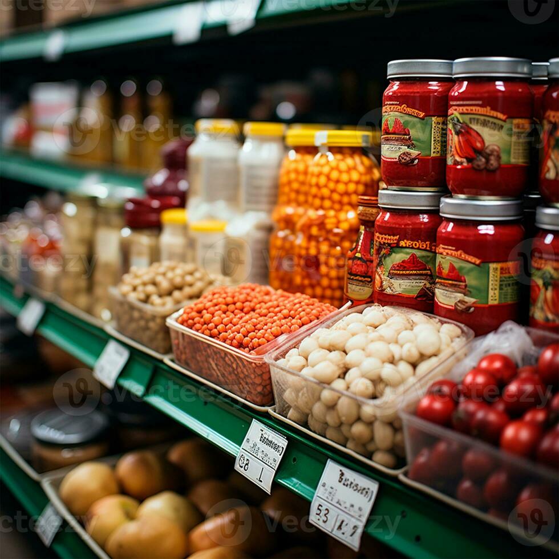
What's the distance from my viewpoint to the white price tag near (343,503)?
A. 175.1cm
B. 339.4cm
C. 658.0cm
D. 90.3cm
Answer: D
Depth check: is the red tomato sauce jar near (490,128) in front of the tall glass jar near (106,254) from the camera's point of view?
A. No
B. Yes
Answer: B
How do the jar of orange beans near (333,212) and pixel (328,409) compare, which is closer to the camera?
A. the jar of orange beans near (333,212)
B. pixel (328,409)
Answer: B
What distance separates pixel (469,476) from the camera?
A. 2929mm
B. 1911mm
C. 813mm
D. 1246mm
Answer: C
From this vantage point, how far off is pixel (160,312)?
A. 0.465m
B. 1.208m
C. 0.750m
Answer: B
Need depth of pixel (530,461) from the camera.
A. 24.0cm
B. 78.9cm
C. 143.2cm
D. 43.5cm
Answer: B
